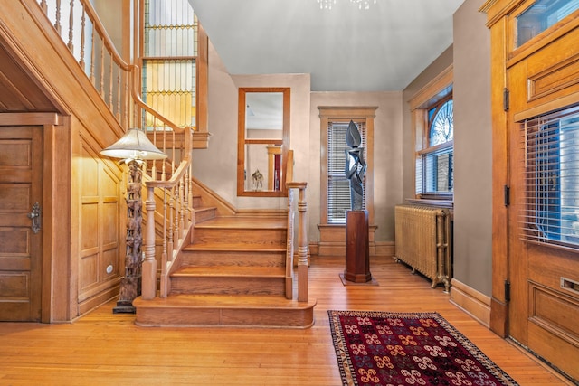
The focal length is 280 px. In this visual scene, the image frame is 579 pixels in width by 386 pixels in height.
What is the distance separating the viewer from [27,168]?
7.81 ft

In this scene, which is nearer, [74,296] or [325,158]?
[74,296]

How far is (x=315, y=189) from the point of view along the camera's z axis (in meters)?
4.69

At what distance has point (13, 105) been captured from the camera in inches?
89.7

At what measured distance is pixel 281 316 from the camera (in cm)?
229

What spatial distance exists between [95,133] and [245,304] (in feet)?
6.95

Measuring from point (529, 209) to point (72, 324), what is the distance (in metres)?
3.64

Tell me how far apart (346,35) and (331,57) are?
0.51 metres

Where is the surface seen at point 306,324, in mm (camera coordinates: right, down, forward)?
(137, 1083, 2281)

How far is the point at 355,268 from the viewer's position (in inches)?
134

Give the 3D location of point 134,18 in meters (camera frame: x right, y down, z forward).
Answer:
(-2.40, -2.70, 4.31)

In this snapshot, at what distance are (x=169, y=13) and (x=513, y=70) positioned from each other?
188 inches

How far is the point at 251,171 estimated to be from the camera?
4492mm

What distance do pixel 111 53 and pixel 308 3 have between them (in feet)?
7.04

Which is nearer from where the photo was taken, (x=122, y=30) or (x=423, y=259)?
(x=423, y=259)

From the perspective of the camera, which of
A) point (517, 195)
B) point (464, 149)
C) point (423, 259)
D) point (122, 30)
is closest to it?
point (517, 195)

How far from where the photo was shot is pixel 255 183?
177 inches

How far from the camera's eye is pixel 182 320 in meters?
2.30

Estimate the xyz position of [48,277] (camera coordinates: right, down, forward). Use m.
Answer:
(-2.02, 0.70, 2.33)

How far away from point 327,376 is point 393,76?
400 cm

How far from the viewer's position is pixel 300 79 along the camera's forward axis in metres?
4.32

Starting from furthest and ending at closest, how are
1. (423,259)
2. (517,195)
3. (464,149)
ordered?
(423,259), (464,149), (517,195)

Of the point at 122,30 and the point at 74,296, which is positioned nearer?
the point at 74,296
